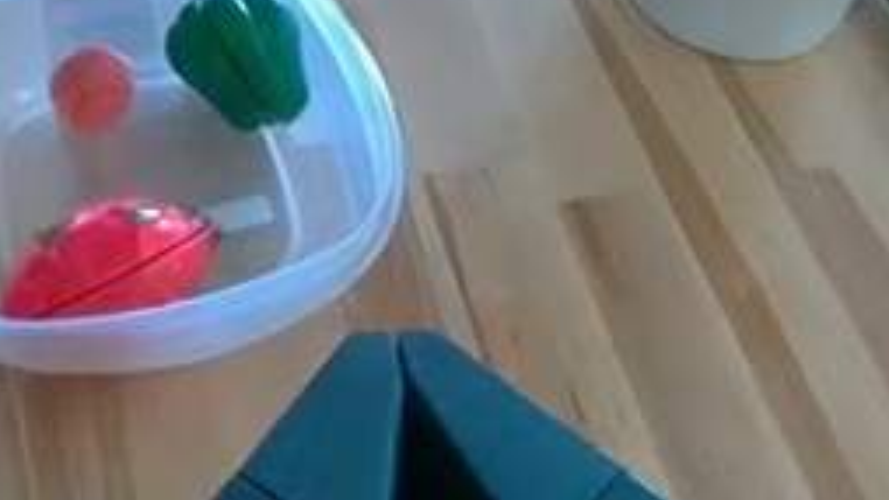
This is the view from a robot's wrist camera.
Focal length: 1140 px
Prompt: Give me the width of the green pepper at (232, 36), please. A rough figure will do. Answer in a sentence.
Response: A gripper closing on the green pepper at (232, 36) needs an opening of about 6 cm.

